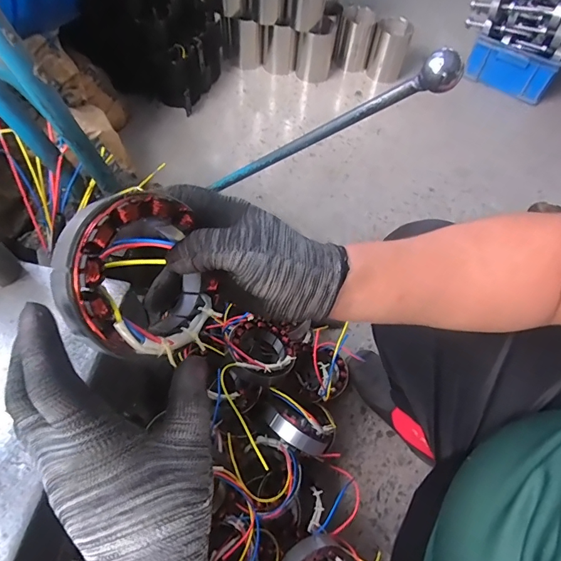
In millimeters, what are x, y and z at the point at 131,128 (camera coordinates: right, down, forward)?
(-438, -446, 1189)

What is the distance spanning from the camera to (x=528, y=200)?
121.0 cm

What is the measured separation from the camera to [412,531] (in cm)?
42.4

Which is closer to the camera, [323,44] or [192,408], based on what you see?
[192,408]

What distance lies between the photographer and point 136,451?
218 millimetres

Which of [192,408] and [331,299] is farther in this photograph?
[331,299]

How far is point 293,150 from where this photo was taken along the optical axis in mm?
400

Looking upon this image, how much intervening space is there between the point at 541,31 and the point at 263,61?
0.889 m

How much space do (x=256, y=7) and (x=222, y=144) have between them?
17.47 inches

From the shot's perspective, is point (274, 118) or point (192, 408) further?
point (274, 118)

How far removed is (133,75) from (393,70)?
0.866 metres

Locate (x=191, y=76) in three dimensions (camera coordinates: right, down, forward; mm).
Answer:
(-268, -613, 1228)

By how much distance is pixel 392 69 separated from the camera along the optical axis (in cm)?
139.0

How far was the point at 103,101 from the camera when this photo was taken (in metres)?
1.118

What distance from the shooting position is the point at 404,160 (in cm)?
121.2

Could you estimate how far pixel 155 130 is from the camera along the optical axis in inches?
47.93

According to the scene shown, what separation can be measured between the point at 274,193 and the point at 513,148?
2.585ft

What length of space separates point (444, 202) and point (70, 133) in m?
0.992

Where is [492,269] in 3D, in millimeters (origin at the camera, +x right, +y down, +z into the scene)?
(177, -9, 336)

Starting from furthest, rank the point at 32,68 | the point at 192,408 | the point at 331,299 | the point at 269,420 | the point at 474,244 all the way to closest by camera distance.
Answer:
the point at 269,420 > the point at 32,68 > the point at 474,244 > the point at 331,299 > the point at 192,408

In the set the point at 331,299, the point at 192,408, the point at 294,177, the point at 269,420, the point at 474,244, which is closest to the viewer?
the point at 192,408

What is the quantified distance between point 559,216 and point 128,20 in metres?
1.270

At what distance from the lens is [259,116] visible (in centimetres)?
132.0
